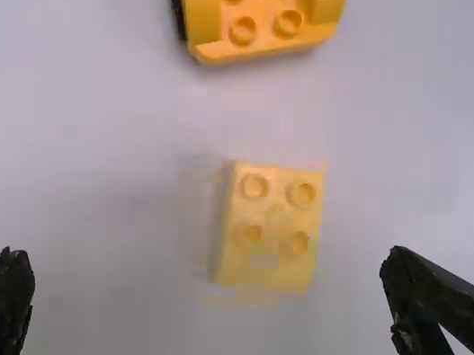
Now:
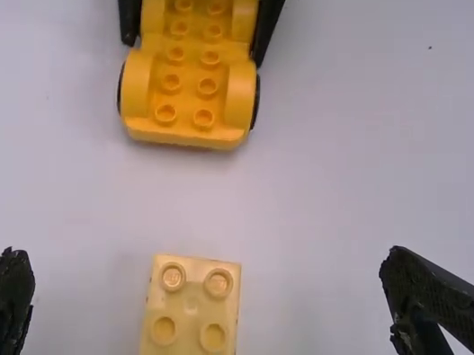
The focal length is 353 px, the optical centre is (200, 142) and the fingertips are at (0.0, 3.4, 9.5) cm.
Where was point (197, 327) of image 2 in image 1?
[281, 235]
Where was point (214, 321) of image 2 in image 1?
[298, 229]
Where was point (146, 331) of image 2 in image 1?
[230, 238]
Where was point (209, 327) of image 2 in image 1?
[293, 235]
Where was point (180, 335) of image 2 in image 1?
[264, 243]
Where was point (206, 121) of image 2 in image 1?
[293, 25]
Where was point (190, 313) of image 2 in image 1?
[273, 221]
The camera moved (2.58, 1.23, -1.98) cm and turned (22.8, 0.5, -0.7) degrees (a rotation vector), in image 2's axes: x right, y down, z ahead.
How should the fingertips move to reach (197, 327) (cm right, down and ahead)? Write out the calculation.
Match in image 1: (281, 235)
Lens distortion: small
Corrected for the turn = (281, 235) rotated by (-22.8, -0.5, 0.7) degrees = (293, 414)
Disparity in x = 293 - 197 = 96 px
Pixels from centre = 293 - 200 = 93 px
Depth = (focal length * move right - pixels from centre * move ahead) / disparity = (353 * 2.58 - 93 * (-1.98)) / 96 = (910.74 - (-184.14)) / 96 = 1094.88 / 96 = 11.4 cm
Right of the camera = (x - centre x) * depth / focal length = (197 - 200) * 11.4 / 353 = -0.1 cm
Down from the camera = (y - centre y) * depth / focal length = (327 - 142) * 11.4 / 353 = 6.0 cm
From the fingertips = (right, down, depth) - fingertips = (-0.1, 6.0, 11.4) - (0.0, 3.4, 9.5) = (-0.1, 2.6, 1.9) cm
Would the fingertips close on that exact spot? no
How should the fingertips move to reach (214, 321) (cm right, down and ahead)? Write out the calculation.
Match in image 1: (298, 229)
Lens distortion: small
Corrected for the turn = (298, 229) rotated by (-22.8, -0.5, 0.7) degrees = (313, 406)
Disparity in x = 313 - 214 = 99 px
Pixels from centre = 313 - 200 = 113 px
Depth = (focal length * move right - pixels from centre * move ahead) / disparity = (353 * 2.58 - 113 * (-1.98)) / 99 = (910.74 - (-223.74)) / 99 = 1134.48 / 99 = 11.5 cm
Right of the camera = (x - centre x) * depth / focal length = (214 - 200) * 11.5 / 353 = 0.5 cm
Down from the camera = (y - centre y) * depth / focal length = (321 - 142) * 11.5 / 353 = 5.8 cm
From the fingertips = (right, down, depth) - fingertips = (0.5, 5.8, 11.5) - (0.0, 3.4, 9.5) = (0.5, 2.4, 2.0) cm
Would the fingertips close on that exact spot? no
